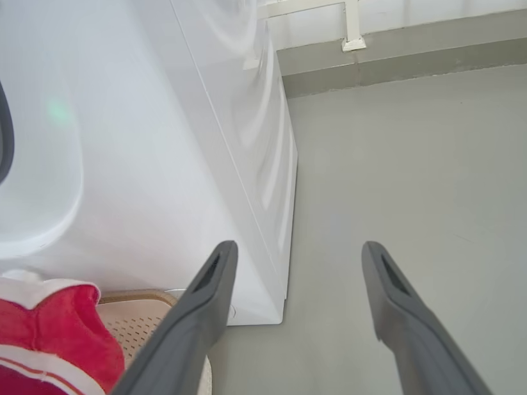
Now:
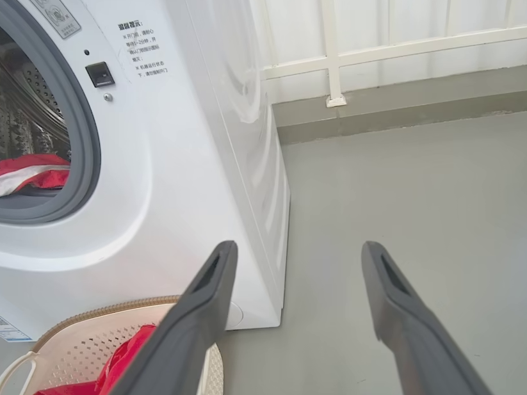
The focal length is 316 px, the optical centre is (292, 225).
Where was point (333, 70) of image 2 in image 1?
[351, 3]
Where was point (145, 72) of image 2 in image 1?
out of view
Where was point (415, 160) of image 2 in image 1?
[447, 115]
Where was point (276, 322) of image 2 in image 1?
[277, 319]
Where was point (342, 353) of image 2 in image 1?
[359, 361]
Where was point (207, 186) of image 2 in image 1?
[164, 147]
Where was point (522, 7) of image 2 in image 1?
out of view
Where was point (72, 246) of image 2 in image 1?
[7, 228]
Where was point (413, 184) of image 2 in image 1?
[445, 145]
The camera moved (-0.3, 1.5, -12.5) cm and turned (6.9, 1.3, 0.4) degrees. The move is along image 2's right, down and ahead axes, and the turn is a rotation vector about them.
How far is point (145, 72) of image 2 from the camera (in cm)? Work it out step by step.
Same point in image 1: out of view, so can't triangulate
Estimated depth ≈ 28.3 cm
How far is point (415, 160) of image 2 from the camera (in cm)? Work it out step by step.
Same point in image 1: (447, 115)
Lens distortion: small
With the camera's turn undone = (447, 115) rotated by (-6.9, -1.3, -0.4) degrees = (433, 156)
Parallax in x = 433 − 415 = 18 px
Pixels from centre = 433 − 292 = 141 px
Depth = (focal length × move right − pixels from centre × move ahead) ÷ parallax = (316 × (-0.3) − 141 × (-12.5)) ÷ 18 = (-94.8 − (-1762.5)) ÷ 18 = 1667.7 ÷ 18 = 92.7 cm
